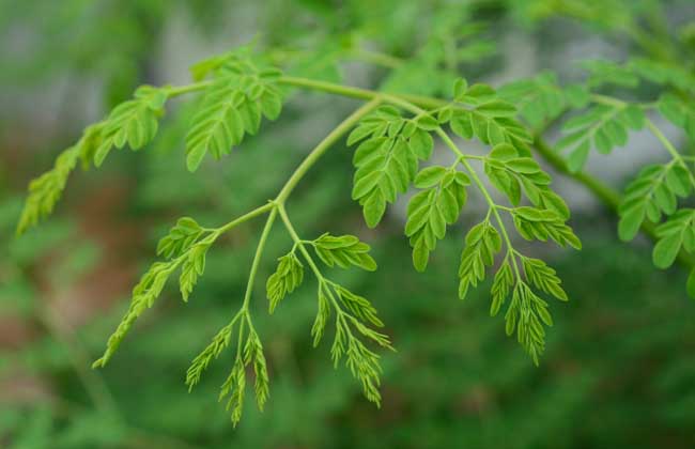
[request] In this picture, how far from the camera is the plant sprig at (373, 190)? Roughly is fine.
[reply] It's roughly 33 centimeters from the lens.
